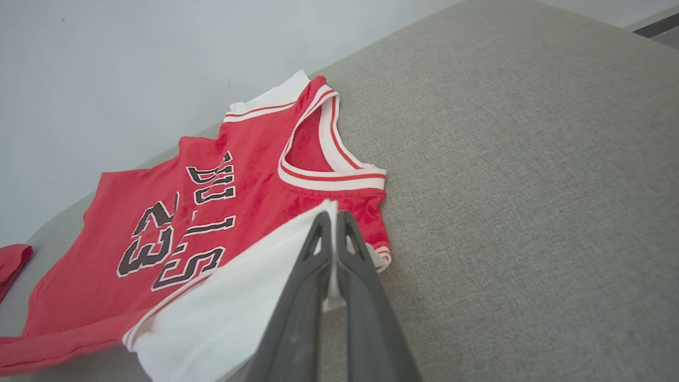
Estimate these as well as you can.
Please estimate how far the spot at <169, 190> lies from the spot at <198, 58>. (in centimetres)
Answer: 36.9 cm
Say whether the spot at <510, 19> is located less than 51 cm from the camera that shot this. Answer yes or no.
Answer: yes
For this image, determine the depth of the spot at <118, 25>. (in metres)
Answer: 0.519 m
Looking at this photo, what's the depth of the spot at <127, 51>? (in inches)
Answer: 21.6 in
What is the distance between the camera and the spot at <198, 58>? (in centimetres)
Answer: 57.6 cm
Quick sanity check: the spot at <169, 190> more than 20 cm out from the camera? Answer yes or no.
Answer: yes
